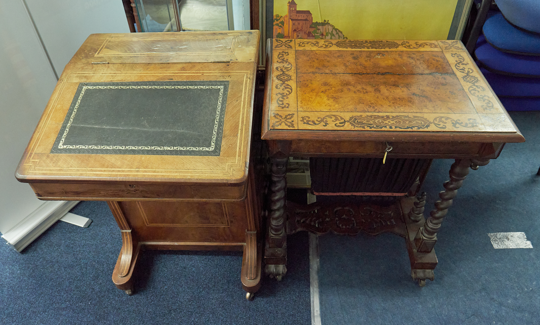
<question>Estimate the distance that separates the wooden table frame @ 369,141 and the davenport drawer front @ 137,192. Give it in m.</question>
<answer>0.560m</answer>
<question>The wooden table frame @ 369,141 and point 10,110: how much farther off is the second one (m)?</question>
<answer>0.300m</answer>
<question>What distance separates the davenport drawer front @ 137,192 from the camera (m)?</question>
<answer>0.966m</answer>
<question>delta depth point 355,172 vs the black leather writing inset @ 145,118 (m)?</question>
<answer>0.276m</answer>
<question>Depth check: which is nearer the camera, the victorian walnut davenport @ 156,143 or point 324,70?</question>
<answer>the victorian walnut davenport @ 156,143</answer>
